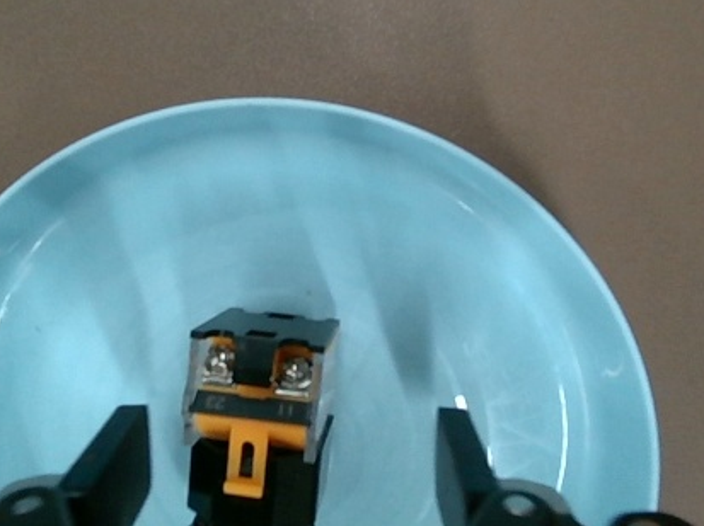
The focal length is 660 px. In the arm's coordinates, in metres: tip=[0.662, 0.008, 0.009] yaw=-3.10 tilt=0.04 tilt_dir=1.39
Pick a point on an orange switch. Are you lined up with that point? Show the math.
Orange switch: at (261, 424)
Spot straight below the gripper: (291, 457)
Offset right in the picture ≈ -0.004 m
Offset up in the picture ≈ 0.019 m
Picture right, in the arm's axes = (cos(yaw), sin(yaw)) = (cos(-3.10), sin(-3.10)) = (-0.999, -0.042)
Picture up, in the arm's axes = (-sin(yaw), cos(yaw)) = (0.042, -0.999)
Move = offset right × picture right + offset up × picture up = -0.004 × (-0.999, -0.042) + 0.019 × (0.042, -0.999) = (0.005, -0.019) m
Target = tip + move = (0.662, 0.008) + (0.005, -0.019) = (0.667, -0.011) m
Distance to move = √(0.005² + (-0.019)²) = 0.01965 m
Lined up (within 0.02 m)? 0.01965 < 0.02, so yes
